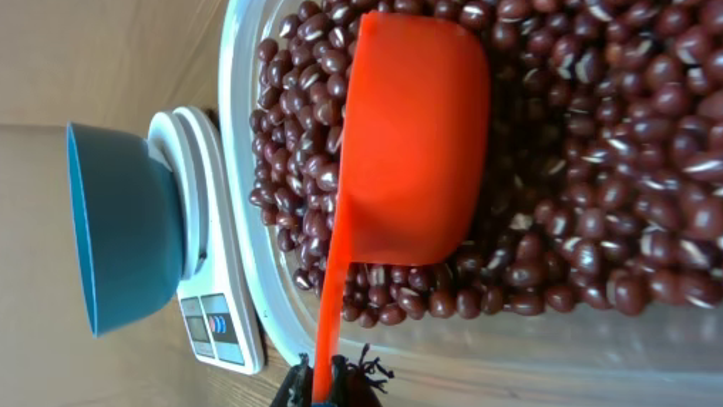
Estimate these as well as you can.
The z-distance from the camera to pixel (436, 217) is 10 centimetres.
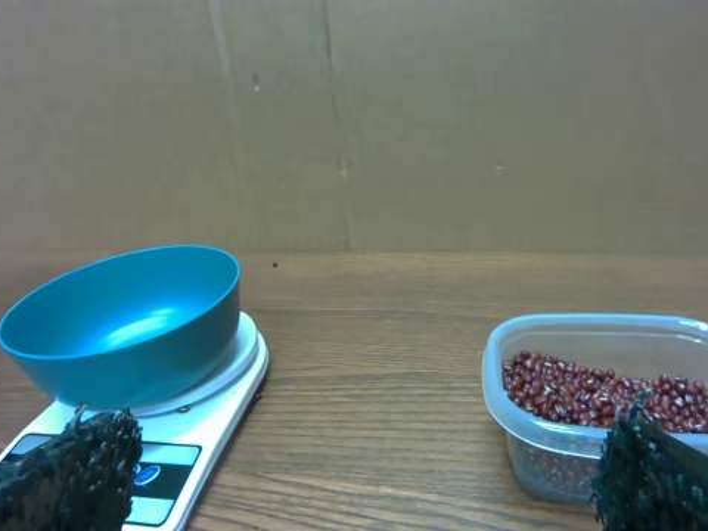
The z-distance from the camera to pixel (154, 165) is 67 centimetres.
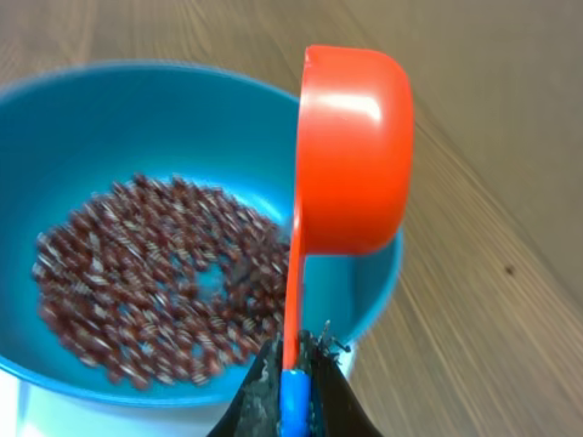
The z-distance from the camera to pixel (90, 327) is 16 centimetres.
